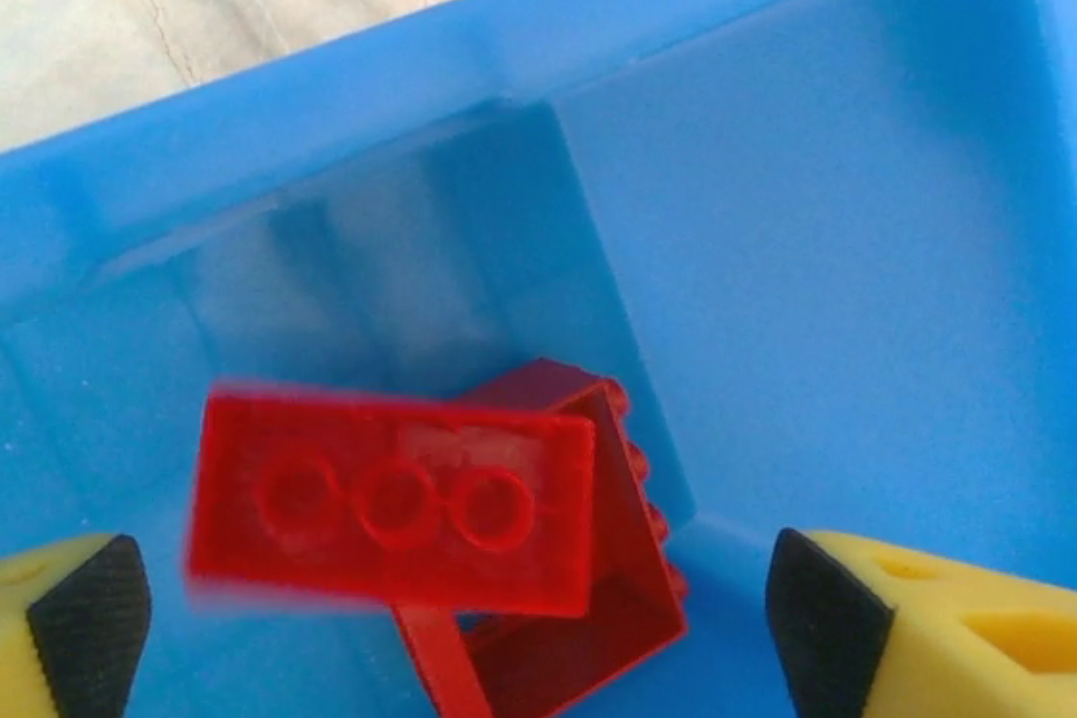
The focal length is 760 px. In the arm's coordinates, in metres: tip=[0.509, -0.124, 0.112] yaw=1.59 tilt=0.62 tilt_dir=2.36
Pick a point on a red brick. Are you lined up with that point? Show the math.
Red brick: at (393, 499)
Where the gripper would land if lowered vertically: (371, 507)
Gap right in the image ≈ 0.004 m
Gap up in the image ≈ 0.001 m
Image right, in the arm's axes = (cos(yaw), sin(yaw)) = (cos(1.59), sin(1.59)) = (-0.019, 1.000)
Image up, in the arm's axes = (-sin(yaw), cos(yaw)) = (-1.000, -0.019)
Move = gap right × image right + gap up × image up = 0.004 × (-0.019, 1.000) + 0.001 × (-1.000, -0.019) = (-0.001, 0.004) m
Goal = tip + move = (0.509, -0.124) + (-0.001, 0.004) = (0.508, -0.120) m
Length of the move = √((-0.001)² + 0.004²) = 0.004 m
Lined up (within 0.02 m)? 0.004 < 0.02, so yes
